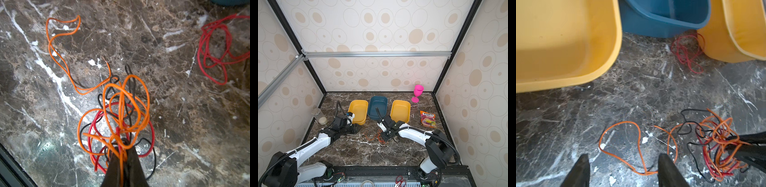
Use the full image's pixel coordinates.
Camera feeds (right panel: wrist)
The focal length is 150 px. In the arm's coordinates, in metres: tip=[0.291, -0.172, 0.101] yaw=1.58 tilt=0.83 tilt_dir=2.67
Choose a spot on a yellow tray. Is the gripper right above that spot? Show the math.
Yellow tray: pixel (737, 11)
Going straight down, the gripper lands at: (584, 142)
Offset right in the picture ≈ 0.351 m
Offset up in the picture ≈ 0.260 m
Picture right, in the arm's axes = (cos(yaw), sin(yaw)) = (cos(1.58), sin(1.58)) = (-0.009, 1.000)
Picture up, in the arm's axes = (-sin(yaw), cos(yaw)) = (-1.000, -0.009)
Move = offset right * picture right + offset up * picture up = 0.351 * (-0.009, 1.000) + 0.260 * (-1.000, -0.009) = (-0.263, 0.349) m
Target = tip + move = (0.291, -0.172) + (-0.263, 0.349) = (0.028, 0.177) m
Length of the move = sqrt((-0.263)^2 + 0.349^2) = 0.437 m
Lined up (within 0.02 m)? 0.437 >= 0.02, so no
